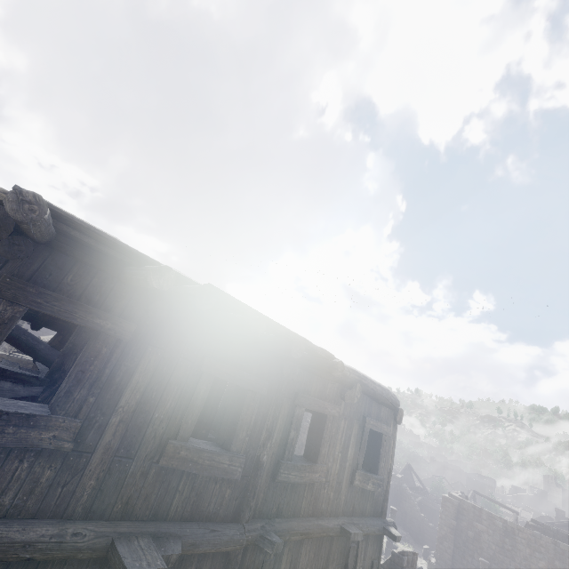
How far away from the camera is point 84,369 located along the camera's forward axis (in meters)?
3.14

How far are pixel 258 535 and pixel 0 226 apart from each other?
5.22 m

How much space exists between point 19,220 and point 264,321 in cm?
227

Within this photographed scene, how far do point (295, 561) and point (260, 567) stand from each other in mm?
837

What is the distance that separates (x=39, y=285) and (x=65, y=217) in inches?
46.0

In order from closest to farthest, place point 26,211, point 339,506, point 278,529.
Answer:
point 26,211 → point 278,529 → point 339,506

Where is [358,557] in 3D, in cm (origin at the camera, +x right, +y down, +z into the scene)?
(158, 580, 604)

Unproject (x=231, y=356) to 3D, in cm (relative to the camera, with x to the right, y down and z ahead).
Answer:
(-84, 114, 453)

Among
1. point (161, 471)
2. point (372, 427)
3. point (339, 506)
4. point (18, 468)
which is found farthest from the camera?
point (372, 427)

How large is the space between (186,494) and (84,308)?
2783mm

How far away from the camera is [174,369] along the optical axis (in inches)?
152

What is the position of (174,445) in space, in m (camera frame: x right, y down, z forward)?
(-1.42, 2.09, 3.68)

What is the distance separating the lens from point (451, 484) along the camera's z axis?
67.1m

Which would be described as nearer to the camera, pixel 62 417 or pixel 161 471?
pixel 62 417

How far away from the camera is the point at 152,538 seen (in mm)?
3348

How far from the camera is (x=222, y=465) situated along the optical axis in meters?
4.11

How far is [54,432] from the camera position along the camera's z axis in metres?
2.89

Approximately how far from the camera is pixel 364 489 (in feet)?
21.3

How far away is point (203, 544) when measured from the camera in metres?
3.74

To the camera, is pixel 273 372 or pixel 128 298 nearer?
pixel 128 298

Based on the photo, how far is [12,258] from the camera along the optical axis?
2.84 meters

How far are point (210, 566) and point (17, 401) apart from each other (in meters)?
3.34

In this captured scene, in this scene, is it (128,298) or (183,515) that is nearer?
(128,298)
